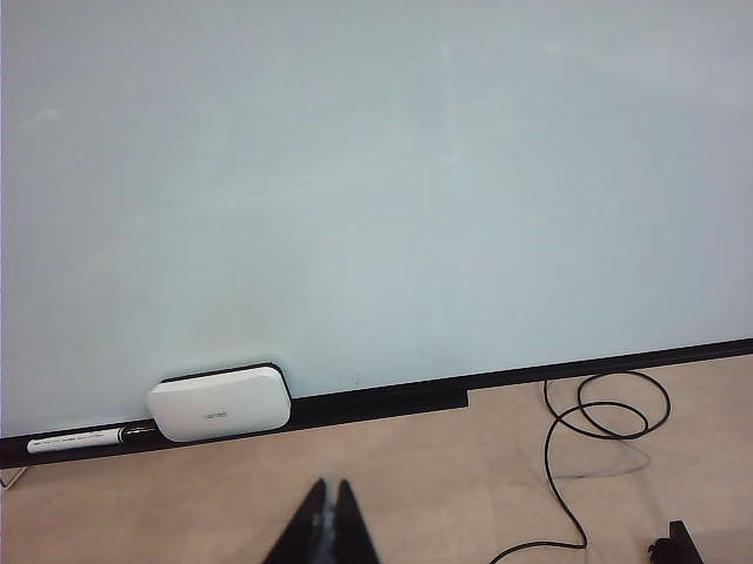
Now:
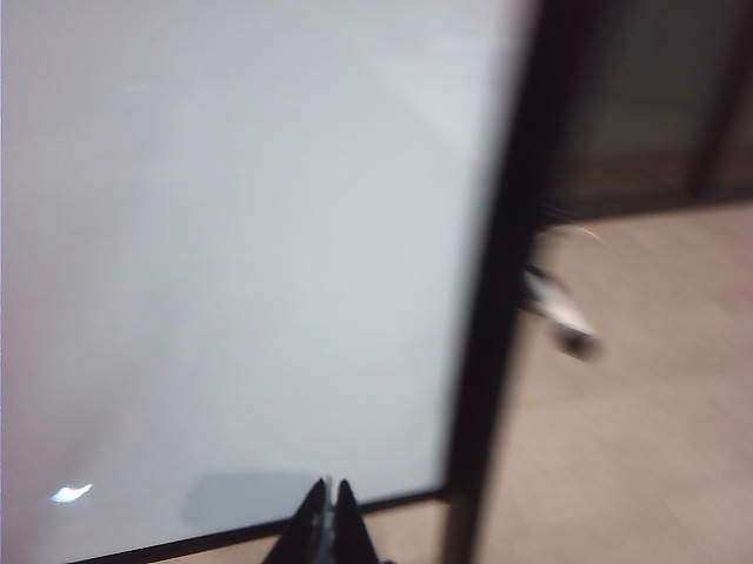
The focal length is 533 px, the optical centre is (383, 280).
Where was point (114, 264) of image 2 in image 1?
[547, 115]
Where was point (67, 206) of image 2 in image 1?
[527, 73]
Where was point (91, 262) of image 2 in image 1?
[533, 115]
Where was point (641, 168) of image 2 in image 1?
out of view
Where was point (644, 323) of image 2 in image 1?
out of view
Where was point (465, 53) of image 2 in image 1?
out of view
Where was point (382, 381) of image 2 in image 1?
[732, 212]
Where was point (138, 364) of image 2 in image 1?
[549, 197]
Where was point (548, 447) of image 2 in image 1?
out of view
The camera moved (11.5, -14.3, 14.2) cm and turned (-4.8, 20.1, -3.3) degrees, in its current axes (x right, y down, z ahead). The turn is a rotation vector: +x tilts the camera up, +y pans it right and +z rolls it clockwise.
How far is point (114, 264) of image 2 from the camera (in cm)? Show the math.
Same point in image 1: (547, 115)
Lens distortion: small
Corrected for the turn = (547, 115) rotated by (4.8, -20.1, 3.3) degrees = (367, 78)
Disparity in x = 367 - 114 = 253 px
Pixels from centre = 367 - 383 = -16 px
Depth = (focal length * move right - pixels from centre * move ahead) / disparity = (533 * 11.5 - (-16) * 14.2) / 253 = (6129.5 - (-227.2)) / 253 = 6356.7 / 253 = 25.1 cm
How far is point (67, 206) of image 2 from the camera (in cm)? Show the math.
Same point in image 1: (527, 73)
Lens distortion: small
Corrected for the turn = (527, 73) rotated by (4.8, -20.1, 3.3) degrees = (351, 31)
Disparity in x = 351 - 67 = 284 px
Pixels from centre = 351 - 383 = -32 px
Depth = (focal length * move right - pixels from centre * move ahead) / disparity = (533 * 11.5 - (-32) * 14.2) / 284 = (6129.5 - (-454.4)) / 284 = 6583.9 / 284 = 23.2 cm
